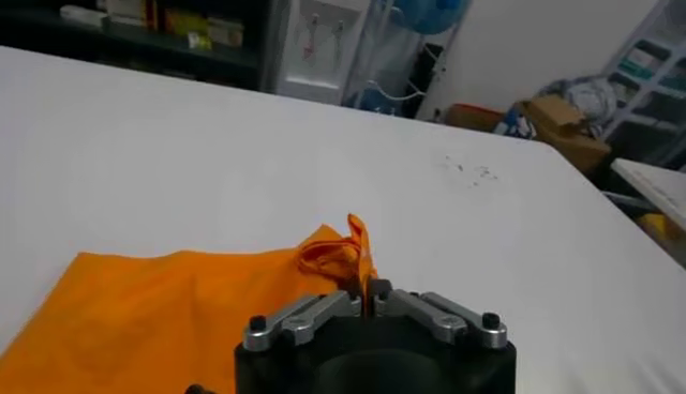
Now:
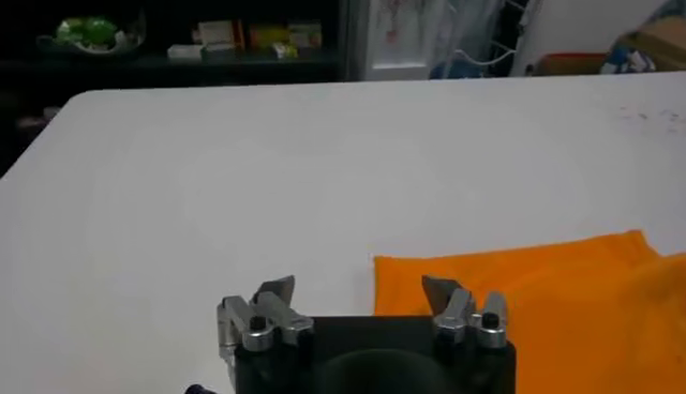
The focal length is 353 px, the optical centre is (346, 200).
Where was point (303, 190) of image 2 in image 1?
[77, 176]
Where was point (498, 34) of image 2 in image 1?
[413, 75]
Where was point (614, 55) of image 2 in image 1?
[508, 116]
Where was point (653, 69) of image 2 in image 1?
[533, 135]
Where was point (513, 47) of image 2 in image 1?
[424, 90]
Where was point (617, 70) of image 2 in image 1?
[507, 130]
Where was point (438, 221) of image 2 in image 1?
[207, 228]
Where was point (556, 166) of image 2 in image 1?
[357, 197]
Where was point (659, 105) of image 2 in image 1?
[479, 161]
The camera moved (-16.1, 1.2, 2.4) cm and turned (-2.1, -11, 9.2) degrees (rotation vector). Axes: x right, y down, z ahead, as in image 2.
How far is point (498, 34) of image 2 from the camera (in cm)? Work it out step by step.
Same point in image 1: (413, 75)
Lens distortion: small
Without the rotation = (413, 75) rotated by (2.1, 11, -9.2) degrees = (464, 38)
Parallax in x = 464 - 498 = -34 px
Pixels from centre = 464 - 346 = 118 px
Depth = (focal length * move right - pixels from centre * move ahead) / parallax = (353 * (-16.1) - 118 * 2.4) / (-34) = (-5683.3 - 283.2) / (-34) = -5966.5 / (-34) = 175.5 cm
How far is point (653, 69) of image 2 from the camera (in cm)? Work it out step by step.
Same point in image 1: (533, 135)
Lens distortion: small
Without the rotation = (533, 135) rotated by (2.1, 11, -9.2) degrees = (616, 73)
Parallax in x = 616 - 653 = -37 px
Pixels from centre = 616 - 346 = 270 px
Depth = (focal length * move right - pixels from centre * move ahead) / parallax = (353 * (-16.1) - 270 * 2.4) / (-37) = (-5683.3 - 648) / (-37) = -6331.3 / (-37) = 171.1 cm
